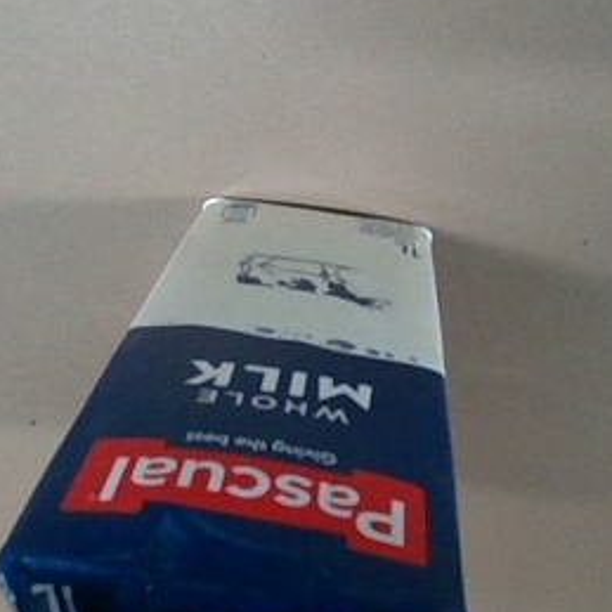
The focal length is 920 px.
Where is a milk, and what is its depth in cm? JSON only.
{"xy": [280, 414], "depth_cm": 16.5}
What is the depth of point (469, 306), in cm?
30.6
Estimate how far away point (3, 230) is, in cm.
30.7
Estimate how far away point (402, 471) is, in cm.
15.6
